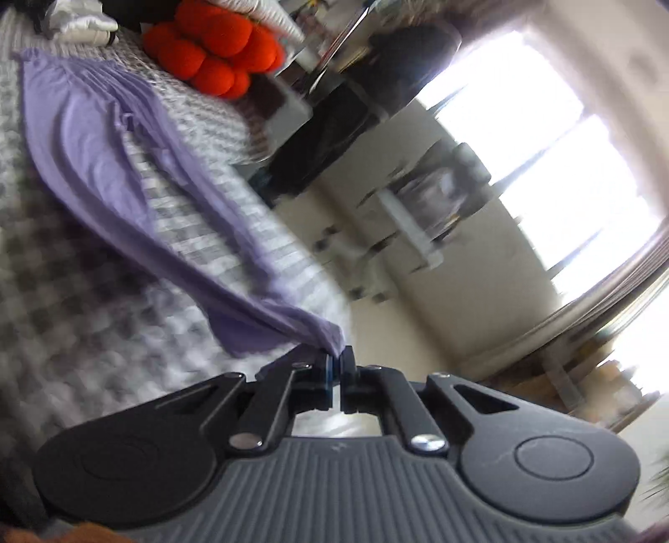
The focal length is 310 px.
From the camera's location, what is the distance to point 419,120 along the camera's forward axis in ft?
6.639

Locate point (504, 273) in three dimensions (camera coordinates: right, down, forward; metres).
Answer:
(1.224, -0.030, 2.024)

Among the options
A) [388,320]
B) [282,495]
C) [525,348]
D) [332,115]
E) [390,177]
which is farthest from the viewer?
[390,177]

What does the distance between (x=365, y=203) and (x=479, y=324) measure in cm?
126.1

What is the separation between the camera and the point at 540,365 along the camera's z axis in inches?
71.79

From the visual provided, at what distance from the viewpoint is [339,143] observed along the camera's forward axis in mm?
1442

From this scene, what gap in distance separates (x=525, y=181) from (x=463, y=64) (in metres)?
1.025

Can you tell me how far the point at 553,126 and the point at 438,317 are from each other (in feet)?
5.838

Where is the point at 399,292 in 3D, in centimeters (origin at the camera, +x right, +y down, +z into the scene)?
(39.9, 9.5, 193.5)

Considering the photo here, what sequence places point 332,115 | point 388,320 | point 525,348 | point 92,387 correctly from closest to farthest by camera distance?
point 92,387, point 332,115, point 388,320, point 525,348

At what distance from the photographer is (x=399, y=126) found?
6.829 ft

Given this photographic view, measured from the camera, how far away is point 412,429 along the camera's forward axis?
0.063m

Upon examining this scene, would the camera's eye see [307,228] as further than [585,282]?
No

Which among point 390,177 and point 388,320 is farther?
point 390,177

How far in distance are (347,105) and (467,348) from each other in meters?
1.909

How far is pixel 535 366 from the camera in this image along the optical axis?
1.840 m

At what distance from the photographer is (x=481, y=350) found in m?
2.183

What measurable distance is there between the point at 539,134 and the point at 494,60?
26.65 inches

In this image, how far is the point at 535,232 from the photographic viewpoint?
1937 mm

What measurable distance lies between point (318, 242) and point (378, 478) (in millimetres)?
1516

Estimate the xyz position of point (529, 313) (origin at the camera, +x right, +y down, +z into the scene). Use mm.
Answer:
(1451, 267, 1995)

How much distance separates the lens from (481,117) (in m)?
1.916
